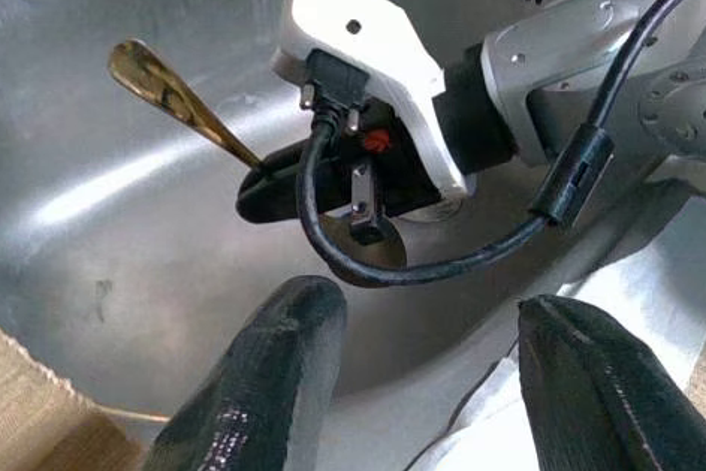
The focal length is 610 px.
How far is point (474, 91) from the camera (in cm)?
23.8
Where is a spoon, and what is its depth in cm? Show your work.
Pixel: (178, 96)
Edges: (114, 49), (258, 165)
Apparent size = sqrt((258 - 114)^2 + (165 - 49)^2) = 185 px
Real size ≈ 8.2 cm
Depth = focal length * real size / apparent size = 610 * 8.2 / 185 = 27.0 cm
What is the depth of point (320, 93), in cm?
20.3
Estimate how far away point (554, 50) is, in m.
0.225
